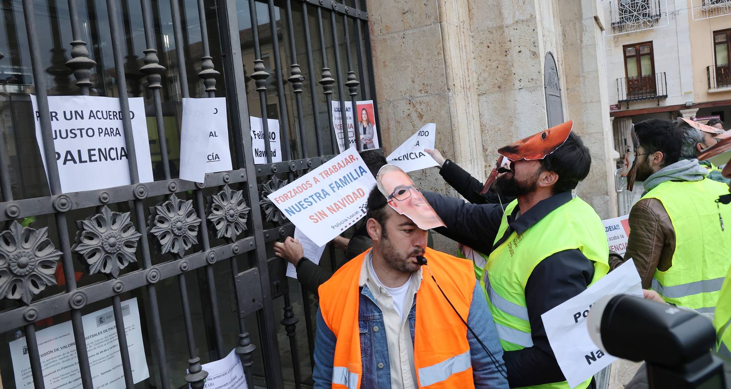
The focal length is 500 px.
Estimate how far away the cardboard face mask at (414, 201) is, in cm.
209.8
